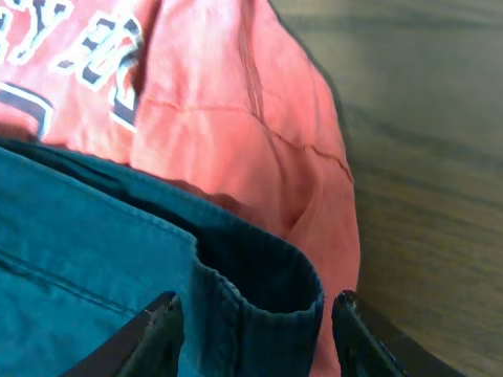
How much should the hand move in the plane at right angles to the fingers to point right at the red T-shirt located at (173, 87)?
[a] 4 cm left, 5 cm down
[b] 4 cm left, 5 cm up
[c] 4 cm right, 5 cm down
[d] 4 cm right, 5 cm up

b

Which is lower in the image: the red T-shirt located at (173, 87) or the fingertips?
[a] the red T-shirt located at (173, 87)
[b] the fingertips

b

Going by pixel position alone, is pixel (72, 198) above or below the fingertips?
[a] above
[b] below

a

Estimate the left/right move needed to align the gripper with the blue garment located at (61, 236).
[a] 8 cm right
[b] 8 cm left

b

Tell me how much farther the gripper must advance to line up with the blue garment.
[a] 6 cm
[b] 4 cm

b

